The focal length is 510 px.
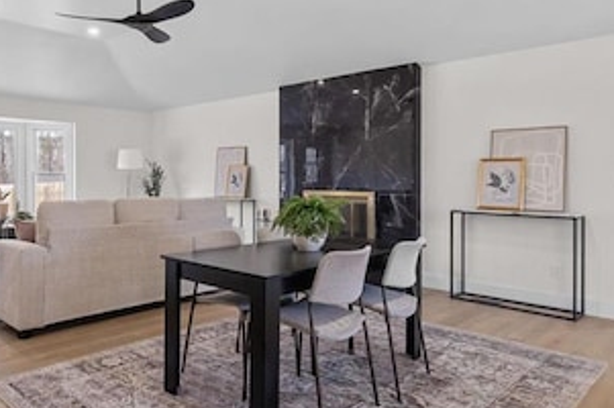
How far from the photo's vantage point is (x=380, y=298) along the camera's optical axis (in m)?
3.08

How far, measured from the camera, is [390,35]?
5071 mm

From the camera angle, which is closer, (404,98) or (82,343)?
(82,343)

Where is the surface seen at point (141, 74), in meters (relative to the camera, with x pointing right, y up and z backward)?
(-2.41, 1.87, -6.95)

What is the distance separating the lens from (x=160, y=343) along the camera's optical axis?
3.46 meters

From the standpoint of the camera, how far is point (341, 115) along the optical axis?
6080 millimetres

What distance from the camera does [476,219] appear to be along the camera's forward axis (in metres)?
5.32

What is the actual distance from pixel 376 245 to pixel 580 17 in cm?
260

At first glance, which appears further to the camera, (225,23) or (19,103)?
(19,103)

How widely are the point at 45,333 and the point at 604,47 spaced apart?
16.6ft

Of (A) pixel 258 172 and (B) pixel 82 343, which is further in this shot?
(A) pixel 258 172

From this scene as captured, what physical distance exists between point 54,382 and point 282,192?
14.3 ft

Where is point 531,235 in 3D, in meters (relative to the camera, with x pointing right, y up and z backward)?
(1.98, -0.27, -5.01)

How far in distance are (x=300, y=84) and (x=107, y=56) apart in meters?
2.71

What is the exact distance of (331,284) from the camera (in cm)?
252

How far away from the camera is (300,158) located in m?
6.55

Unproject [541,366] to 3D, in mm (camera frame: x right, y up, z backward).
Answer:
(1397, -987, -3426)

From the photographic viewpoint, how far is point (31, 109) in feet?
23.2

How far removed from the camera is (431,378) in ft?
10.3

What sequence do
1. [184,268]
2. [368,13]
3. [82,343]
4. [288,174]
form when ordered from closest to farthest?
1. [184,268]
2. [82,343]
3. [368,13]
4. [288,174]

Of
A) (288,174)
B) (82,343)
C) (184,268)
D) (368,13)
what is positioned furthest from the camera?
(288,174)

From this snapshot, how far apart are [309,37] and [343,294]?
3568 millimetres

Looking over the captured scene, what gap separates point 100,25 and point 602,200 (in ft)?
17.2
